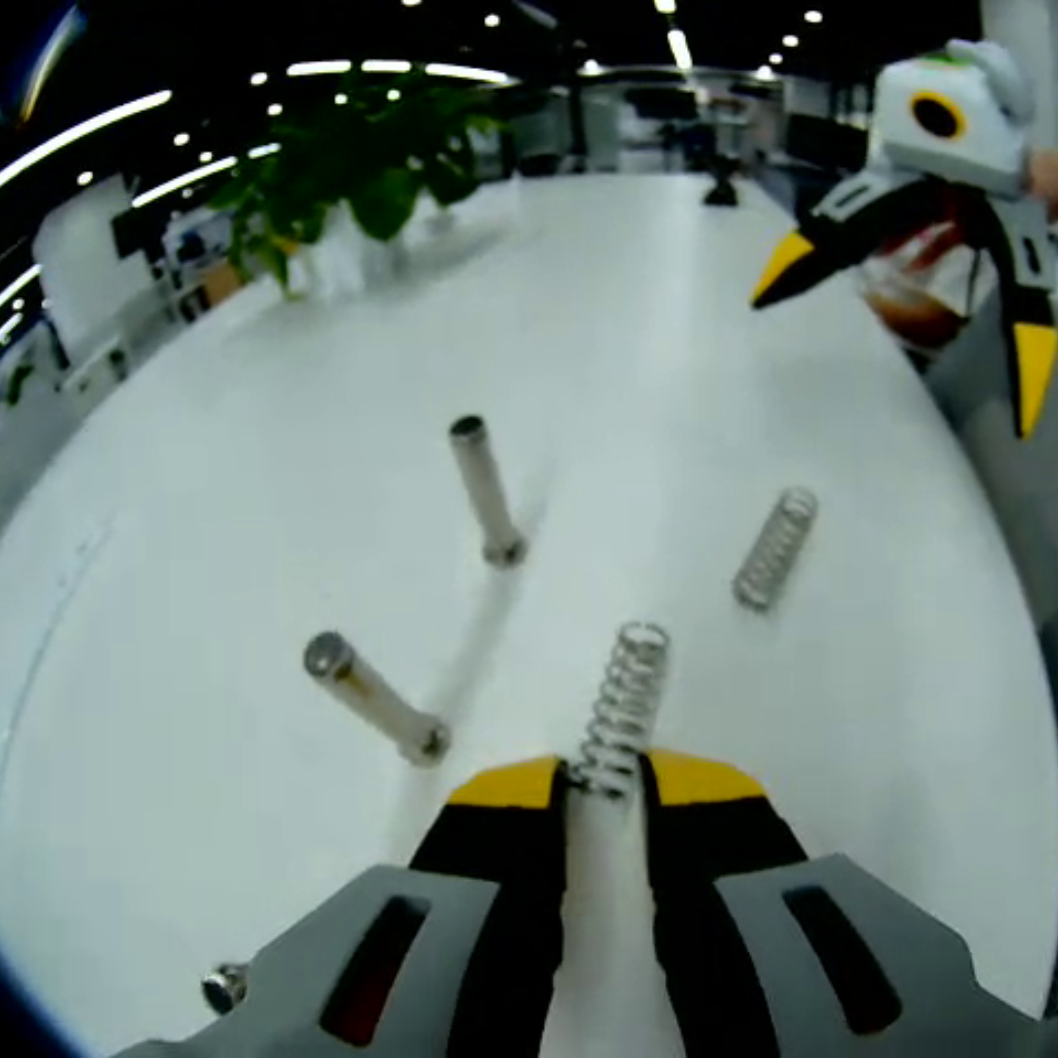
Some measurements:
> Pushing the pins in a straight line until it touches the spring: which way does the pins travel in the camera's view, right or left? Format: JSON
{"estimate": "right"}
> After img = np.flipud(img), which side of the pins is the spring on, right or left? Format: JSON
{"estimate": "right"}
